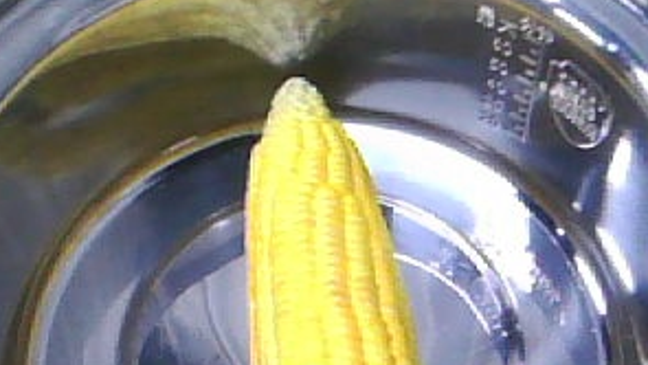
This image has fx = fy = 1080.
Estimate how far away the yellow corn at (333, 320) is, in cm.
31.4
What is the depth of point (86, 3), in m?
0.333
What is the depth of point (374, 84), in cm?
38.6
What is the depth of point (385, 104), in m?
0.391
